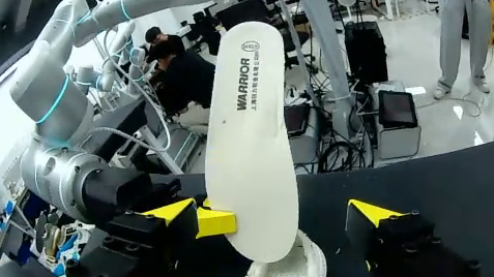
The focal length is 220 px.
The breadth of the insole at (249, 167) is about 0.08 metres.
The shoe at (440, 92) lies at a distance from the insole at (249, 167) of about 1.81 metres.
In this photo, of the shoe at (440, 92) and the insole at (249, 167), the one closer to the camera is the insole.
